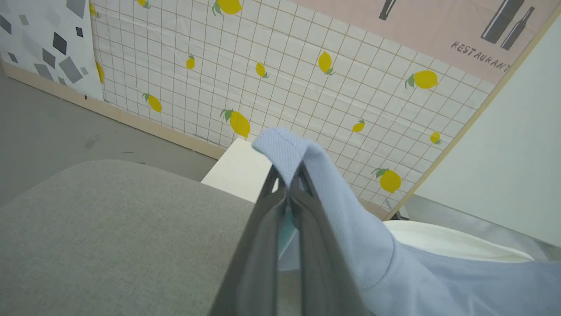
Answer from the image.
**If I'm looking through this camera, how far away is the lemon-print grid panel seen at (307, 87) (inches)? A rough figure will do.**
It's roughly 27 in from the lens.

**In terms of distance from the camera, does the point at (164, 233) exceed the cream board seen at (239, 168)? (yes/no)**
no

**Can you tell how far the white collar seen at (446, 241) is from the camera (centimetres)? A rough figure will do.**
About 24 cm.

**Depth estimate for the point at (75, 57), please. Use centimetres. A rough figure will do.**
Estimated at 80 cm.

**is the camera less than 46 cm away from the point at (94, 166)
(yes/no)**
yes

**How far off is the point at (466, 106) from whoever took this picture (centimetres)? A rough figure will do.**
About 62 cm.

